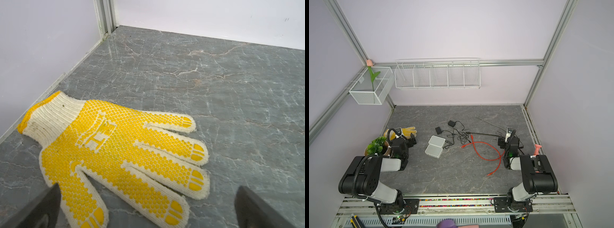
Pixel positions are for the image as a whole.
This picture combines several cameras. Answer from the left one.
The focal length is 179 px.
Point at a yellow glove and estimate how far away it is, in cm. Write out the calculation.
Position in the image: (114, 160)
Endpoints: (41, 172), (207, 150)
Apparent size = sqrt((207 - 41)**2 + (172 - 150)**2) = 167 px
Actual size ~ 18.6 cm
Distance = focal length * actual size / apparent size = 179 * 18.6 / 167 = 19.9 cm
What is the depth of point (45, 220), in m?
0.08
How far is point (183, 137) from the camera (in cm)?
21.8
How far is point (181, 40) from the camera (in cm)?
39.5
